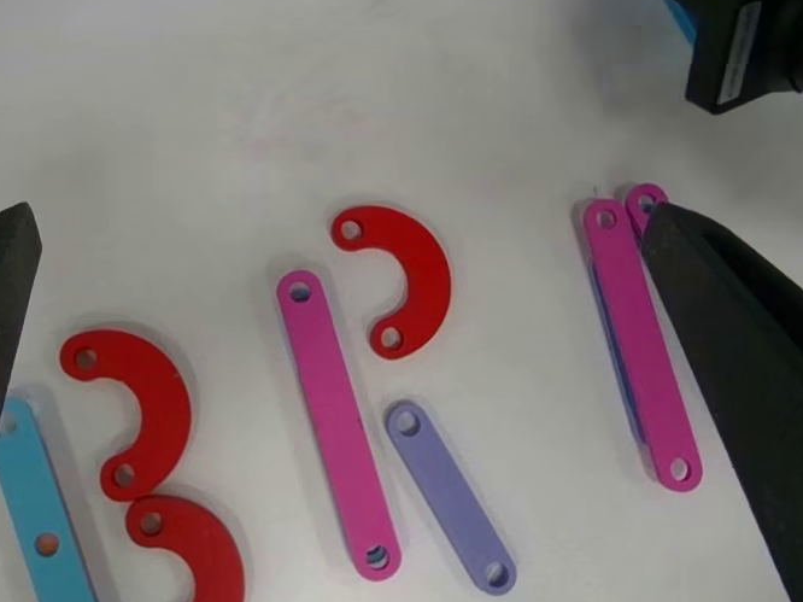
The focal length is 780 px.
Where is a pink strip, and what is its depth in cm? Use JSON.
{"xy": [302, 298], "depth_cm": 33.9}
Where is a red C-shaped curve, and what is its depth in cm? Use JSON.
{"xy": [115, 355], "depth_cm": 32.5}
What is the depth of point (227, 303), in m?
0.339
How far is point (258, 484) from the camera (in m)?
0.326
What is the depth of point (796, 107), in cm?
37.8
